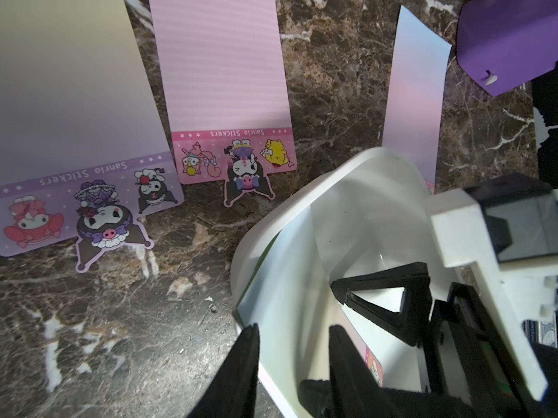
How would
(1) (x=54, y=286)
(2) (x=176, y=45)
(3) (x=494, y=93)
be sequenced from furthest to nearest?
1. (3) (x=494, y=93)
2. (2) (x=176, y=45)
3. (1) (x=54, y=286)

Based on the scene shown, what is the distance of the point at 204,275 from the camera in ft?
0.568

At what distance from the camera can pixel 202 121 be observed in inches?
6.71

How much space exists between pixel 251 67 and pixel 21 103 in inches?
5.50

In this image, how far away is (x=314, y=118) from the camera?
209 mm

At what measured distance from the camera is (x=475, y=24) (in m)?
0.279

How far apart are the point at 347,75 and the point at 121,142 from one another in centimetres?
19.9

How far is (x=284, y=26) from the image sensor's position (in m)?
0.195

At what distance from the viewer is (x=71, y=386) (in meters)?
0.144

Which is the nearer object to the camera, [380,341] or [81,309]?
[81,309]

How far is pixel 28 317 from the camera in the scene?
13.6 centimetres

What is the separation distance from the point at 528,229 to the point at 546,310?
0.149ft

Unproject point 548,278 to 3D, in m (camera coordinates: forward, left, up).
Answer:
(0.099, -0.119, -0.029)

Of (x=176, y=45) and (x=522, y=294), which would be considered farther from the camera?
(x=176, y=45)

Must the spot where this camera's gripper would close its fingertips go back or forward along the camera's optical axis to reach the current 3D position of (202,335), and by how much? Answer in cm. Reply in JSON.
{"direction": "forward", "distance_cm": 7.7}

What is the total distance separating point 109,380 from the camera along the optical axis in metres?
0.151

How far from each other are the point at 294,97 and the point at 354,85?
72mm

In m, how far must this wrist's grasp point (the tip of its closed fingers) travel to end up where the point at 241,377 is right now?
0.031

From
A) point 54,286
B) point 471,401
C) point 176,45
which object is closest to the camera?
point 471,401

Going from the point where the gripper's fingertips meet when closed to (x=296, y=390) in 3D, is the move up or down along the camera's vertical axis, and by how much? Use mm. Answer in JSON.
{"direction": "down", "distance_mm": 44}

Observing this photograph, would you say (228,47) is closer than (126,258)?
No

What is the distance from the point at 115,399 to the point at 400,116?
0.331m

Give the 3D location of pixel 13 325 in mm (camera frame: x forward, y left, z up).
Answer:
(134, 143, -59)

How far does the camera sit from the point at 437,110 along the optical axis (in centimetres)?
28.1

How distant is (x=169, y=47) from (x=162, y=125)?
51 millimetres

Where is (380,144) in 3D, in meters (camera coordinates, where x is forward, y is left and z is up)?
(0.243, -0.108, 0.065)

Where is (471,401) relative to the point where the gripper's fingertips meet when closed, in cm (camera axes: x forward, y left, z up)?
(-0.8, -7.0, -2.1)
